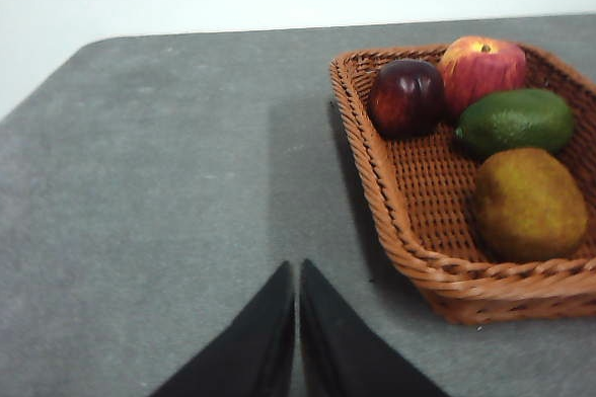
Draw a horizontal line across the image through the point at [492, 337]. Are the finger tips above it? Yes
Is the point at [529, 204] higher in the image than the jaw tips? Yes
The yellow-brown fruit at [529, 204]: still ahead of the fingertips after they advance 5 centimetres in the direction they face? Yes
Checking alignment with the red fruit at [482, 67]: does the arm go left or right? Right
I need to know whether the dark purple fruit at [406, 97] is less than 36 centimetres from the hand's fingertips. Yes
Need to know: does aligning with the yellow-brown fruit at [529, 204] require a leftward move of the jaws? No
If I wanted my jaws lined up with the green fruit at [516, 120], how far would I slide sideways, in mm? Right 153 millimetres
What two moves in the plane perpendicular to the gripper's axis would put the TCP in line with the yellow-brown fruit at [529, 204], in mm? Right 124 millimetres; down 36 millimetres
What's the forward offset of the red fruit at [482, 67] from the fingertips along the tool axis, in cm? 26.2 centimetres
